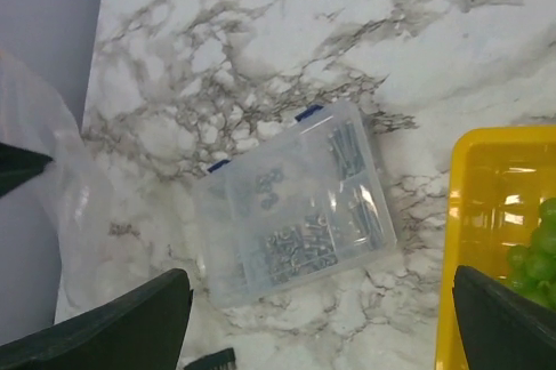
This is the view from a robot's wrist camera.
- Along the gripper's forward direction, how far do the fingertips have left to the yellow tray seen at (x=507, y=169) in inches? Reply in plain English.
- The along-axis distance from the fingertips to the yellow tray works out to 6.0 inches.
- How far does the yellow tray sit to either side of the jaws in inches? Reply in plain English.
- Compared with the fingertips, the yellow tray sits off to the side by 5.1 inches right.
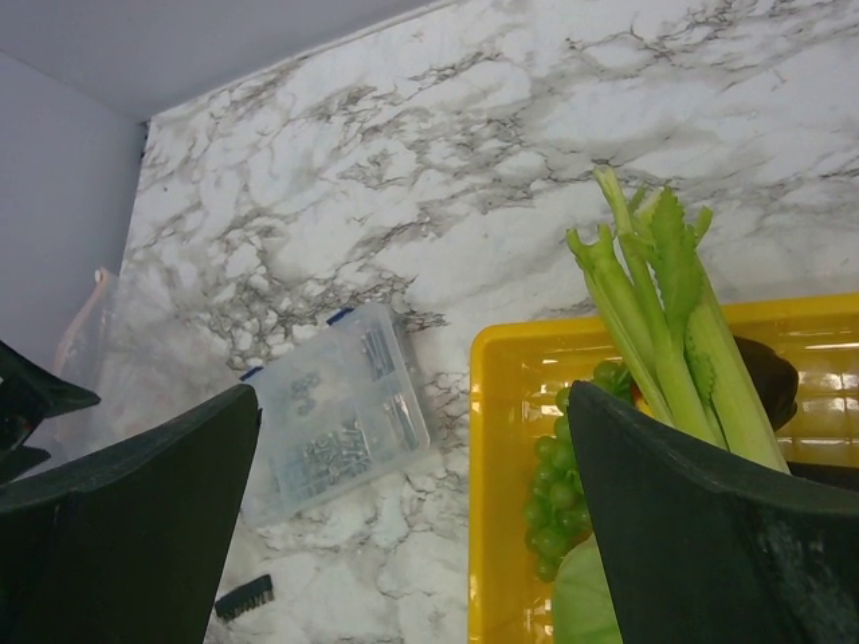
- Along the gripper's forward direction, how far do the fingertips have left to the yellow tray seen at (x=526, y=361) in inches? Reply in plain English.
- The along-axis distance from the fingertips to the yellow tray works out to 5.8 inches.
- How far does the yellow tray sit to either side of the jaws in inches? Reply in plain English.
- Compared with the fingertips, the yellow tray sits off to the side by 3.0 inches right.
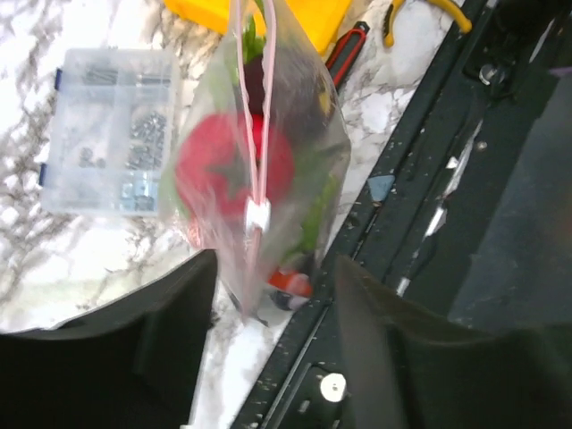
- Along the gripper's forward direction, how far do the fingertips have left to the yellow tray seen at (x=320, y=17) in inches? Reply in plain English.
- The along-axis distance from the fingertips to the yellow tray works out to 15.7 inches.
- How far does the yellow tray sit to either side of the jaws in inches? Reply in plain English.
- Compared with the fingertips, the yellow tray sits off to the side by 1.9 inches right.
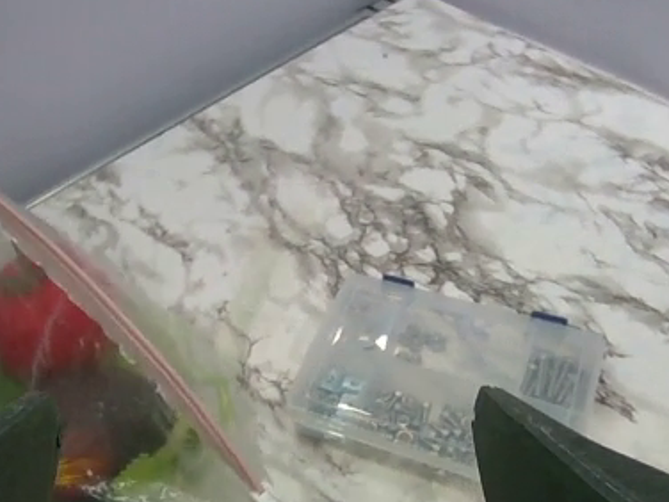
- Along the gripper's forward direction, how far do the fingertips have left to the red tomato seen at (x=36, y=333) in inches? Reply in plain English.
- The along-axis distance from the fingertips to the red tomato seen at (x=36, y=333) works out to 5.5 inches.
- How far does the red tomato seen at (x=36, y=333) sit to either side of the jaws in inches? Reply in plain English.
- Compared with the fingertips, the red tomato seen at (x=36, y=333) sits off to the side by 4.8 inches left.
